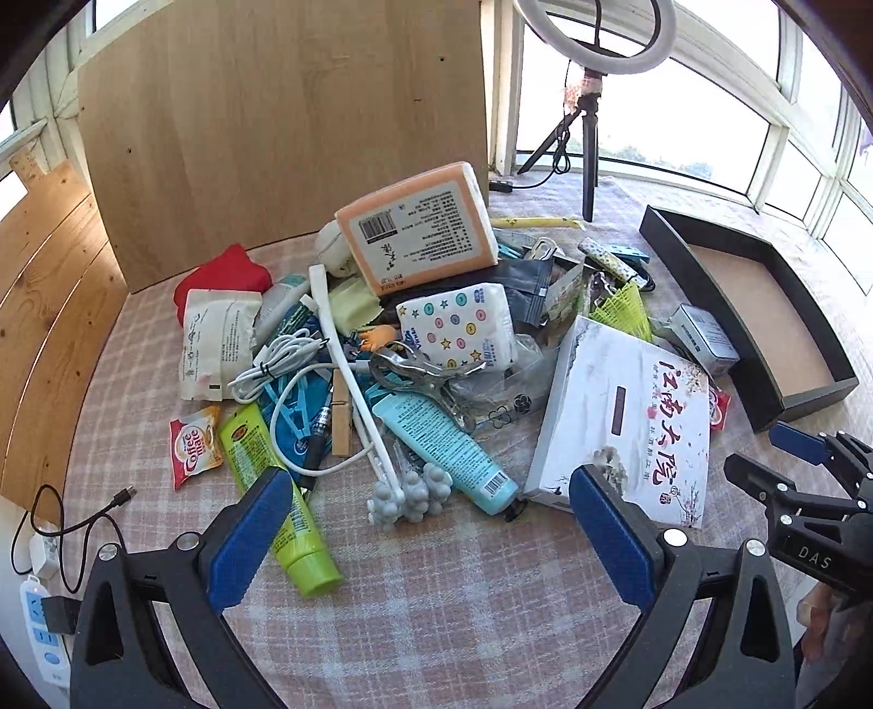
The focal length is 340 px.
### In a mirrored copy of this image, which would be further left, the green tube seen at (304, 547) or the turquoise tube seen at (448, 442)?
the turquoise tube

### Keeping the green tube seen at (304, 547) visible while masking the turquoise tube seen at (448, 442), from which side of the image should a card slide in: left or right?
right

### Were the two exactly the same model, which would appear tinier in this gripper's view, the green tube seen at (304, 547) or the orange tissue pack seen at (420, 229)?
the orange tissue pack

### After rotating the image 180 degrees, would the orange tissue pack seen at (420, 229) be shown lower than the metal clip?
yes

